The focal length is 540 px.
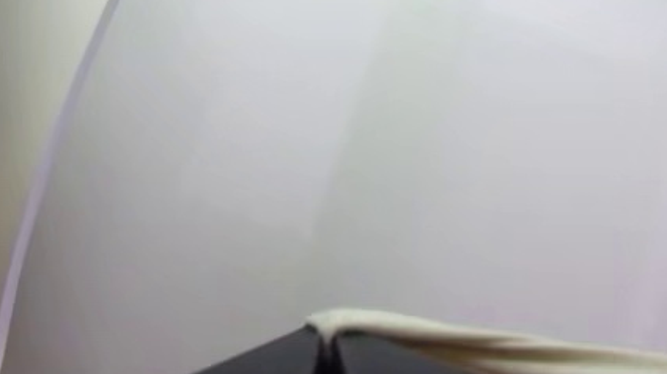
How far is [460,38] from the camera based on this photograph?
778mm

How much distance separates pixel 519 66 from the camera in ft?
2.466

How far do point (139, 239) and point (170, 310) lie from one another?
12.5 centimetres

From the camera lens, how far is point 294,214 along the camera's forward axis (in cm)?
77.7

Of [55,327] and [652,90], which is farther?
[55,327]

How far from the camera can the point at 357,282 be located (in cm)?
74.2

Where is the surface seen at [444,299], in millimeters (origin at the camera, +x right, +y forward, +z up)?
(151, 715, -152)

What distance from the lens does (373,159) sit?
0.770 meters

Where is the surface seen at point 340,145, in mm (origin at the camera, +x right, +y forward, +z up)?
(10, 783, 60)

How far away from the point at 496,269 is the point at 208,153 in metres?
0.459

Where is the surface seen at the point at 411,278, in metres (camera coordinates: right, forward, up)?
(0.106, 0.729, -0.125)

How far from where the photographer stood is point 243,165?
80.7 cm

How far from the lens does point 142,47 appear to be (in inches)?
34.92

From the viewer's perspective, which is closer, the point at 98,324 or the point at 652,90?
the point at 652,90

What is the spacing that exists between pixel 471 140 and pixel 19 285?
0.811m

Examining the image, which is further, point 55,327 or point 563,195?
point 55,327

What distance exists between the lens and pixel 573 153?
71.4cm

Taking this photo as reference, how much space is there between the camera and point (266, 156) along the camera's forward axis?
802mm

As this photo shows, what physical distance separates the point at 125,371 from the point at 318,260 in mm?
365

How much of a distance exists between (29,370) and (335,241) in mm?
610

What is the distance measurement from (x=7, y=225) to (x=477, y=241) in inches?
32.57
